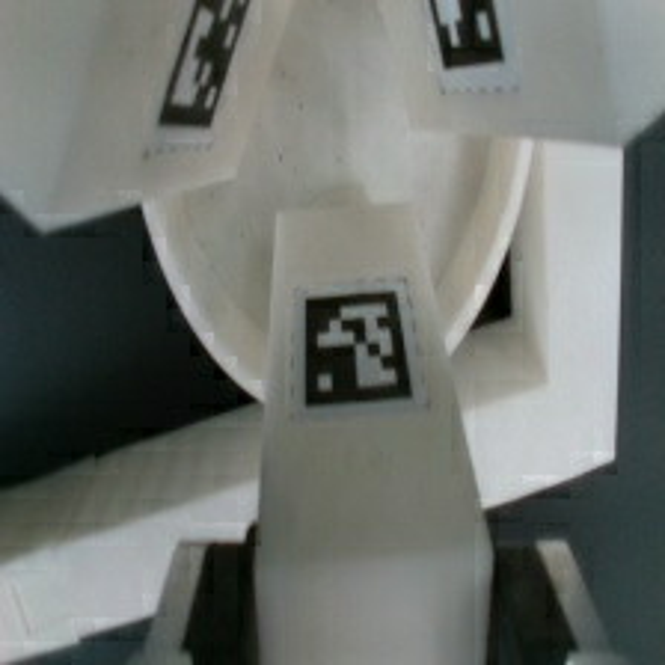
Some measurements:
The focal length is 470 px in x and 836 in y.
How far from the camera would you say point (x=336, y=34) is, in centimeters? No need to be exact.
About 13 cm.
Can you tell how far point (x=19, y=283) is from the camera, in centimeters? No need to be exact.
About 16 cm.
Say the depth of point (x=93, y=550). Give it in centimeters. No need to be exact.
About 15 cm.
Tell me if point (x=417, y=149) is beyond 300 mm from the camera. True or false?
False.
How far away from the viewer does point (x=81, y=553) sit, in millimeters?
About 146 mm.
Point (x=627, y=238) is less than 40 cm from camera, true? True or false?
True.
